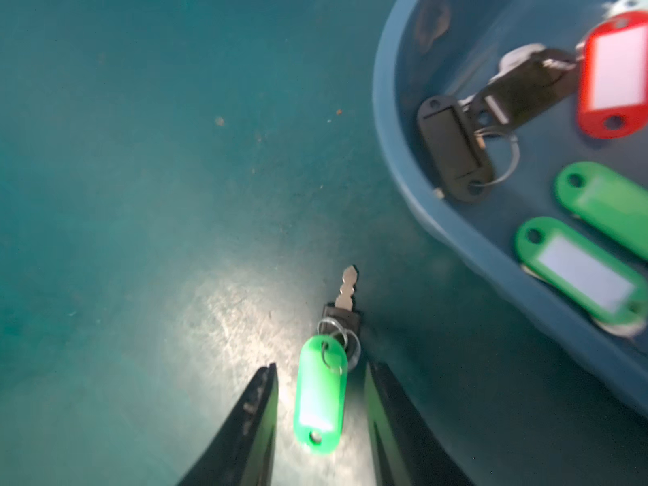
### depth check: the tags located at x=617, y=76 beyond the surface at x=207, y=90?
No

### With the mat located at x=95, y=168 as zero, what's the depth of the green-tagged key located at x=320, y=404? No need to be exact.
Looks like -5 cm.

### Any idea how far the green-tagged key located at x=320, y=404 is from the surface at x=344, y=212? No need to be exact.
8 cm

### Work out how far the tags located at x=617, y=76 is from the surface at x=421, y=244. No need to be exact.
~10 cm

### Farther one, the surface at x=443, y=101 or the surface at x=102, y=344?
The surface at x=102, y=344, by depth.

